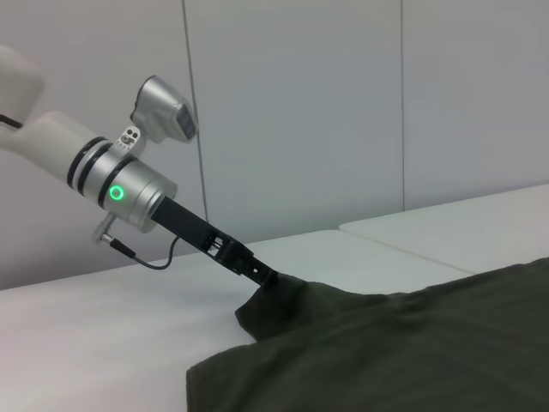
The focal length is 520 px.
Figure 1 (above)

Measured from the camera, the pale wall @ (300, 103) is 894mm away.
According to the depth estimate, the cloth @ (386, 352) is 435mm from the camera.
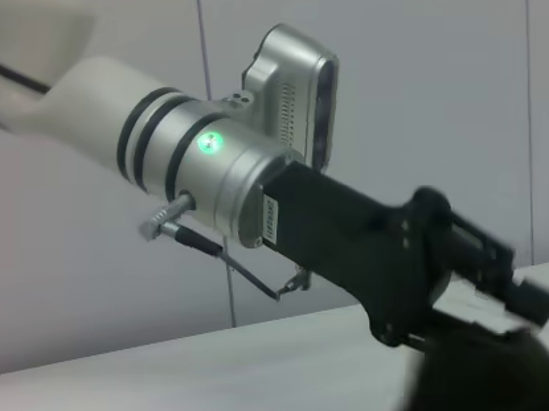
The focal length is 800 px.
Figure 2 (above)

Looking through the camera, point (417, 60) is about 914mm away.
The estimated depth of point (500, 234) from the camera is 983mm.
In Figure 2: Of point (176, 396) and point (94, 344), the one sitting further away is point (94, 344).
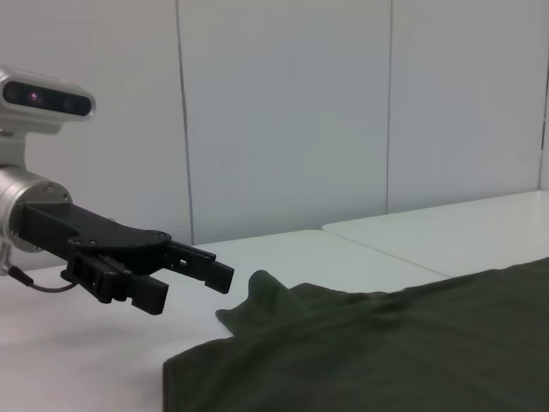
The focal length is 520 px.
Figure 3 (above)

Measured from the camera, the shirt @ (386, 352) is 440mm away.
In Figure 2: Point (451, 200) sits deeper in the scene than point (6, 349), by 164mm.
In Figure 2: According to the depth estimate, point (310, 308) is 891mm from the camera.
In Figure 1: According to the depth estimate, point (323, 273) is 666mm from the camera.
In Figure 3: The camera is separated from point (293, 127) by 914mm.
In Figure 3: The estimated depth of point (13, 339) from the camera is 500mm.
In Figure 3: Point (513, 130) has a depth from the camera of 1127mm.
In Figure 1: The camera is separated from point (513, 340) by 447mm.
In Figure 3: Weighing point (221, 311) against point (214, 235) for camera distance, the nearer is point (221, 311).
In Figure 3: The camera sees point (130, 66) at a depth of 782mm.
